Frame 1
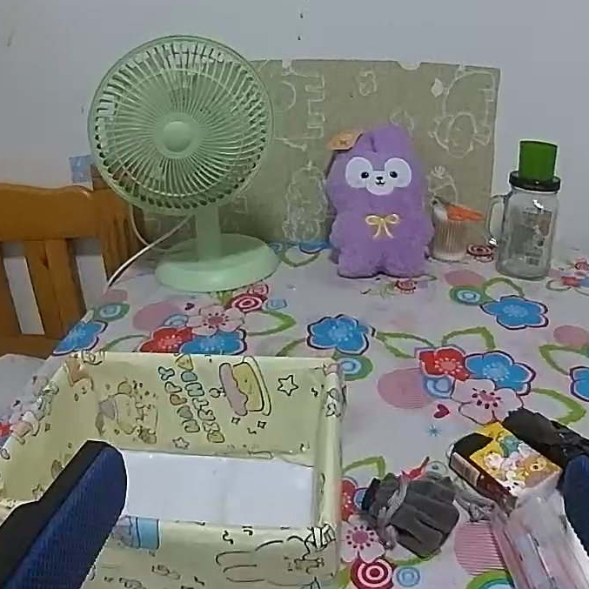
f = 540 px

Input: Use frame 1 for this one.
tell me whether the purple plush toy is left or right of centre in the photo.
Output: Right.
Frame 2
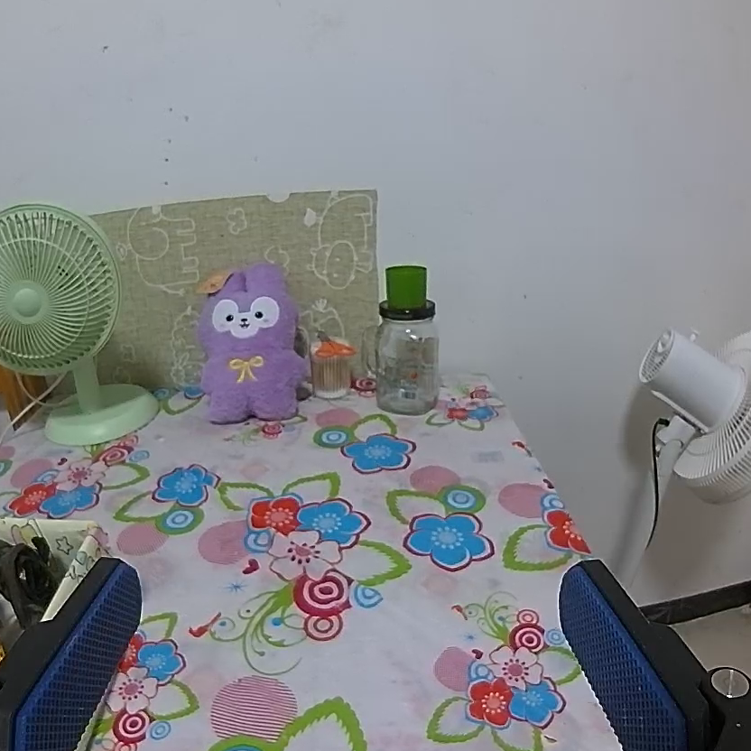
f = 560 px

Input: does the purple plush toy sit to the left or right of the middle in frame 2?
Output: Left.
